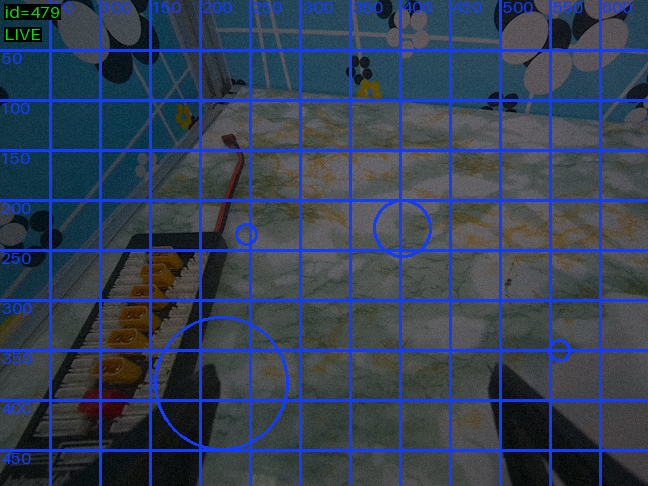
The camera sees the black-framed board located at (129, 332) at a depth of 163 mm.
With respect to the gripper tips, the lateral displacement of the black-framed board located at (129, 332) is 128 mm to the left.
